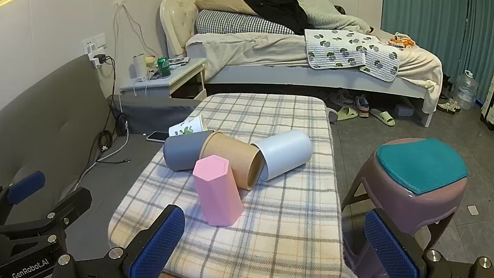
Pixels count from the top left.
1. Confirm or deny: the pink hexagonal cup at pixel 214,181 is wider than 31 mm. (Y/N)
Y
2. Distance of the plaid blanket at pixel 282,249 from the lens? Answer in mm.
Roughly 277 mm
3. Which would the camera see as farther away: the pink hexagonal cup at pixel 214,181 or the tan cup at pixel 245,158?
The tan cup
